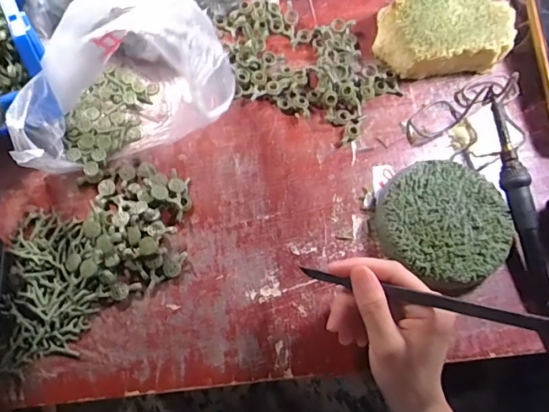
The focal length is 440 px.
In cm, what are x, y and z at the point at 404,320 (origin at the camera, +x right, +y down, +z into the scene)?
(8.6, 7.6, 29.9)

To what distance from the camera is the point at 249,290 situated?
35.3 cm

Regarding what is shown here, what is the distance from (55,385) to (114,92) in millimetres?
251

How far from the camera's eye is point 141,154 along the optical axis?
1.246ft

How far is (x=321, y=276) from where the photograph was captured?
12.91 inches

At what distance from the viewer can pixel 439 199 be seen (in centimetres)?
37.0

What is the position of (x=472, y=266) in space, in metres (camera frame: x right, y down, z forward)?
(0.154, 0.048, 0.357)

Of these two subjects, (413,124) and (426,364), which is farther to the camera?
(413,124)

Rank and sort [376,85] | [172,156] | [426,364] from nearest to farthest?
[426,364], [172,156], [376,85]

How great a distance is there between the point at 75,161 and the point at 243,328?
19.6cm

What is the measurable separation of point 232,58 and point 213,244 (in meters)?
0.175

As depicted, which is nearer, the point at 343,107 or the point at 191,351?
the point at 191,351

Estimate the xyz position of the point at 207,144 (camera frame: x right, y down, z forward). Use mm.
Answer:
(-60, -55, 391)

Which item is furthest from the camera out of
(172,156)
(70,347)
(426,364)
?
(172,156)

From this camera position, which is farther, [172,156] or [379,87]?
[379,87]

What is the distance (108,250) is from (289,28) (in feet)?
0.901

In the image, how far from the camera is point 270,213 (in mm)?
377

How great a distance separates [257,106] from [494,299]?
10.25 inches

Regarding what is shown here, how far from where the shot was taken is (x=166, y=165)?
14.91 inches

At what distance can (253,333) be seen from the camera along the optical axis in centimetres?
34.2

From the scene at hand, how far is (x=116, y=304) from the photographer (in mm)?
337

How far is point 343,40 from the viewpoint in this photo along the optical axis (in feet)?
1.433

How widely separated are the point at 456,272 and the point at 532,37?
24.3 cm
